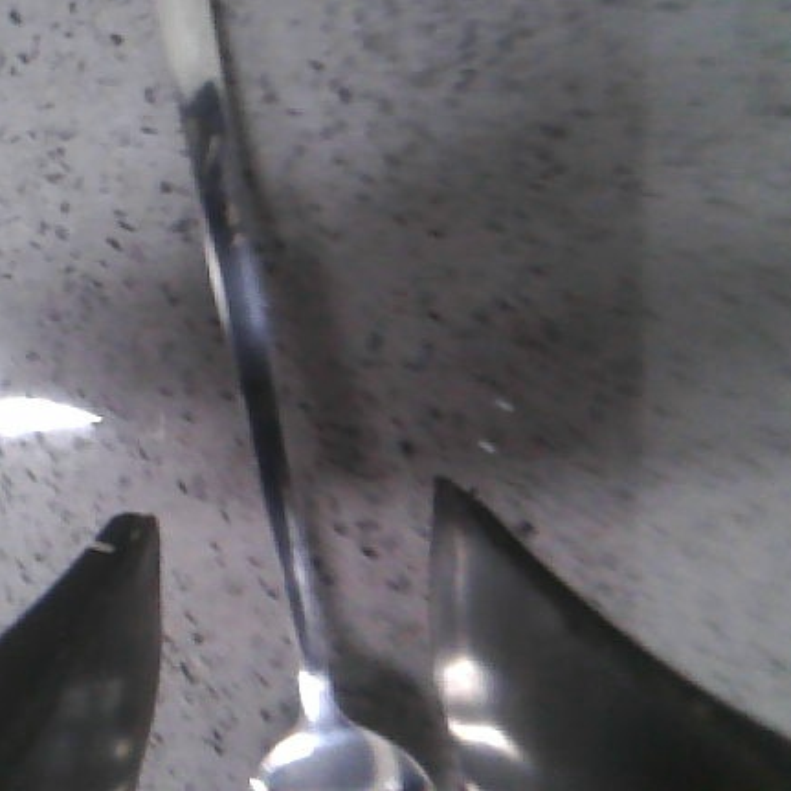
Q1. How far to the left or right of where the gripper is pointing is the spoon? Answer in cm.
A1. 0.5 centimetres to the right

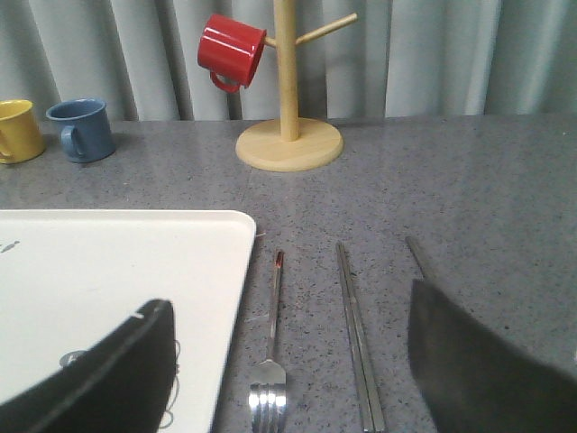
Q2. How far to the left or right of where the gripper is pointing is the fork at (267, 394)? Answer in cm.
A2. 1.6 centimetres to the left

